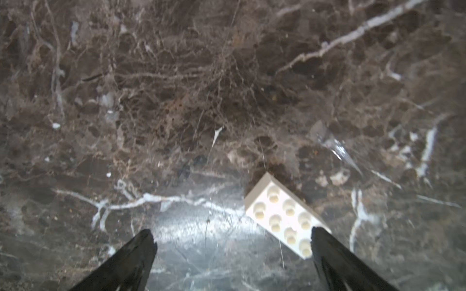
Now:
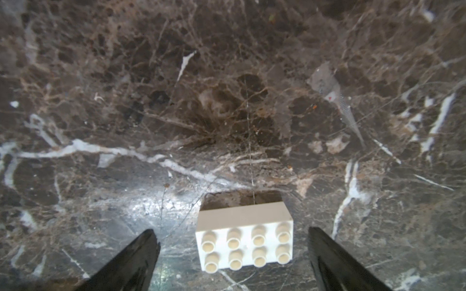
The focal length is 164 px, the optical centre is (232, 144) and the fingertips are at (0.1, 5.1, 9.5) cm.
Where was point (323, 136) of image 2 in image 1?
[326, 173]
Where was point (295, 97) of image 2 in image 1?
[299, 147]
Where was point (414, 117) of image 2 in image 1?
[404, 149]
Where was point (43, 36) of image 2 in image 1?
[127, 131]
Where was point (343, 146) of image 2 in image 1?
[345, 178]
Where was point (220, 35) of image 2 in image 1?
[239, 114]
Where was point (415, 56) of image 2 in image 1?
[392, 105]
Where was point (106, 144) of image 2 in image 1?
[165, 195]
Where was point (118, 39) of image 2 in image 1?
[172, 126]
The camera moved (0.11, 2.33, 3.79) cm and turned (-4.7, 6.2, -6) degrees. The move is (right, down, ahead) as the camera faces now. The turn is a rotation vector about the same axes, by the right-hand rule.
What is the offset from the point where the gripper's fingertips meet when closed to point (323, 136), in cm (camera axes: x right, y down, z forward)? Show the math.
Same point in image 1: (326, 173)
Lens distortion: small, but non-square pixels can throw off triangulation
Depth ~ 11.1 cm
Right of the camera = (x - centre x) * depth / focal length = (323 - 232) * 11.1 / 164 = 6.2 cm
Down from the camera = (y - centre y) * depth / focal length = (136 - 144) * 11.1 / 164 = -0.5 cm
Offset = (right, down, depth) - fingertips = (6.2, -0.5, 11.1) - (0.1, 5.1, 9.5) = (6.1, -5.6, 1.6) cm
Would the fingertips close on that exact spot? no
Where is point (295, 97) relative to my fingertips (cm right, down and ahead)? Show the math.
Same point in image 1: (299, 147)
Lens distortion: small, but non-square pixels can throw off triangulation
Depth ~ 10.3 cm
Right of the camera ~ 4.0 cm
Down from the camera ~ -2.8 cm
Offset = (right, down, depth) - fingertips = (4.0, -2.8, 10.3) - (0.1, 5.1, 9.5) = (3.9, -7.9, 0.8) cm
Would the fingertips close on that exact spot? no
